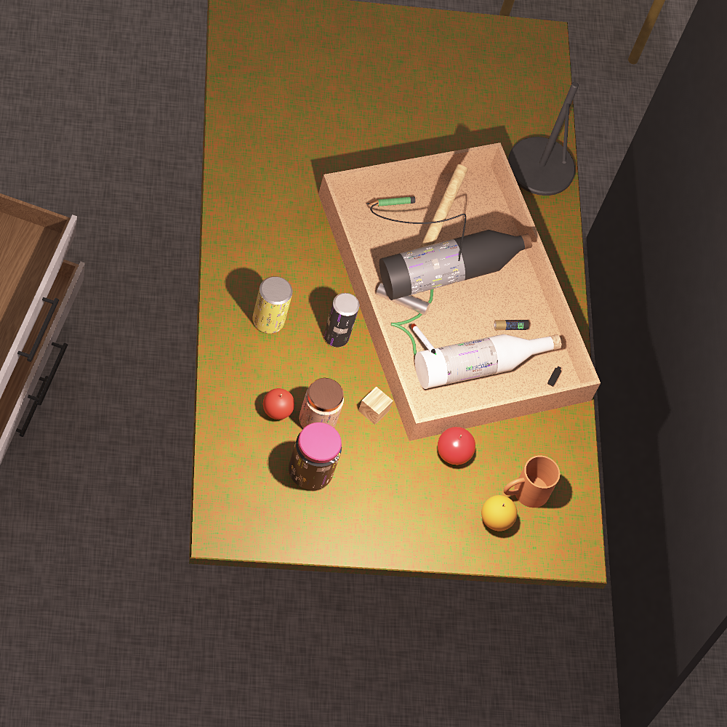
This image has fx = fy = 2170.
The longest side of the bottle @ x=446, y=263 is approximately 0.32 m.
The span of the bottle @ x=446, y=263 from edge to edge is 0.09 m.
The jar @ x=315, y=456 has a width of 0.09 m.
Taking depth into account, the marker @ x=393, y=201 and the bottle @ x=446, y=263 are 0.26 m apart.
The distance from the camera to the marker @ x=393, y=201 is 4.58 m.
